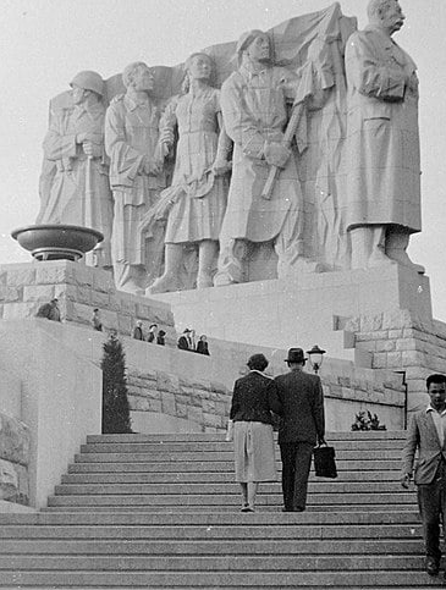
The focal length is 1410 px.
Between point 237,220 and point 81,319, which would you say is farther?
point 237,220

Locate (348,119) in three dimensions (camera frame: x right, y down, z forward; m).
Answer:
(2.35, -3.28, 26.35)

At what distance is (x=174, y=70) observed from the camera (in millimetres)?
29619

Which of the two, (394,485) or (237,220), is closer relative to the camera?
(394,485)

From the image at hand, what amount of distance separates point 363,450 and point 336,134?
15244mm

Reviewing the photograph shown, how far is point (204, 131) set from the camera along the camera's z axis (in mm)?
27720

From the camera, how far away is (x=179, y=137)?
28.5 metres

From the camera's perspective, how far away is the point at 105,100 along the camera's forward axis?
30.5 meters

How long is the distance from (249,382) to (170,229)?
18.3m

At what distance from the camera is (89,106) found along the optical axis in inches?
1196

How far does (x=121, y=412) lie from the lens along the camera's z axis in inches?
621

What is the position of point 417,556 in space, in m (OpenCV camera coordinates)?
(1.19, 1.60, 8.57)

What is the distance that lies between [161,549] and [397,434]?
3.82 meters

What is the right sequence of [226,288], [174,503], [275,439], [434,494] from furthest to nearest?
[226,288]
[275,439]
[174,503]
[434,494]

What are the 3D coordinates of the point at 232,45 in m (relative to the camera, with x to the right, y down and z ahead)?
(0.20, -5.00, 28.47)

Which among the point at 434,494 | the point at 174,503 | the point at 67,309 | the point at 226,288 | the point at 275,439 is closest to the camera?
the point at 434,494

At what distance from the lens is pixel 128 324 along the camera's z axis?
19.7m

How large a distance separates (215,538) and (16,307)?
10.1m

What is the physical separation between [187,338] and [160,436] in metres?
7.20

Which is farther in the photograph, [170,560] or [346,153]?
[346,153]

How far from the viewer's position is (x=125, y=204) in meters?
29.3

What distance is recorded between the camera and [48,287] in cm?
1889

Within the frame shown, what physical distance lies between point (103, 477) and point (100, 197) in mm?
19091
